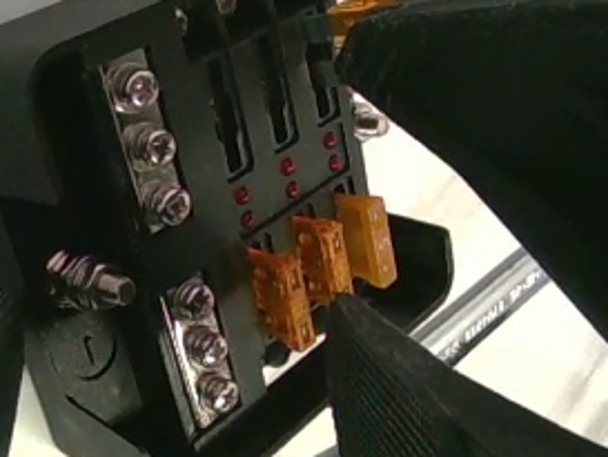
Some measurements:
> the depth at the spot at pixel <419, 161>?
Approximately 24.0 centimeters
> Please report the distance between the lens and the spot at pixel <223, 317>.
Approximately 15.3 centimeters
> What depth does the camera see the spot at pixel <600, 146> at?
Approximately 13.1 centimeters
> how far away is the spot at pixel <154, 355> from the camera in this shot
Approximately 14.1 centimeters
